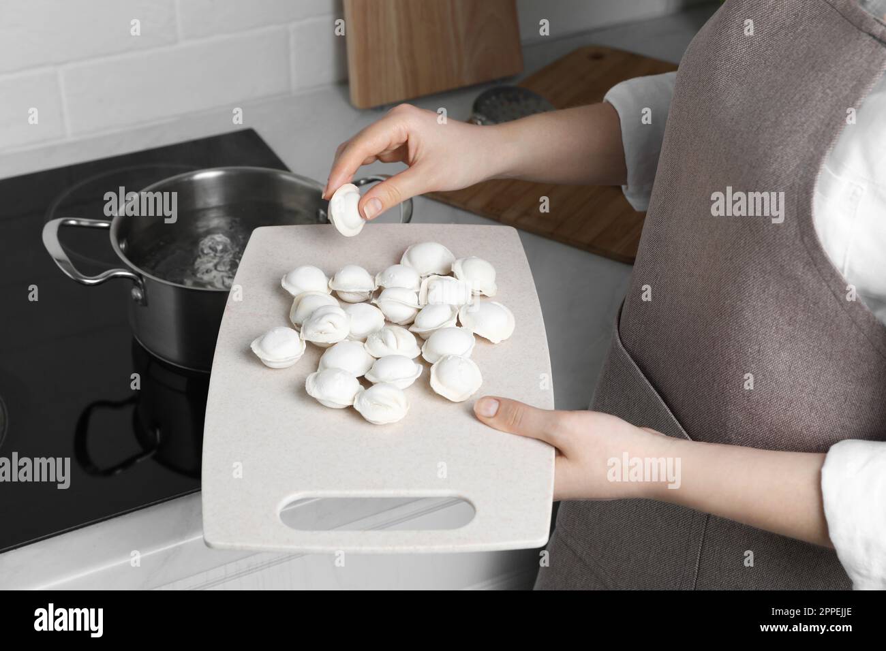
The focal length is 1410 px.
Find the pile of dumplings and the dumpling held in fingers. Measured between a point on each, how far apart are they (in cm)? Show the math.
Pile of dumplings: pixel (389, 329), depth ≈ 96.9 cm
Dumpling held in fingers: pixel (346, 211), depth ≈ 102.2 cm
Gap across the image ≈ 9.1 cm
Depth gap = 102.2 - 96.9 = 5.3 cm
Distance = √(gap across the image² + depth gap²) = √(9.1² + 5.3²) = 10.5 cm
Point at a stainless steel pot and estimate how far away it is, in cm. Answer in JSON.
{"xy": [165, 242], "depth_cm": 119.1}
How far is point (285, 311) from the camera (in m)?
0.998
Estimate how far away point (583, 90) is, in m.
1.562
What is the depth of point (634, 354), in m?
1.100
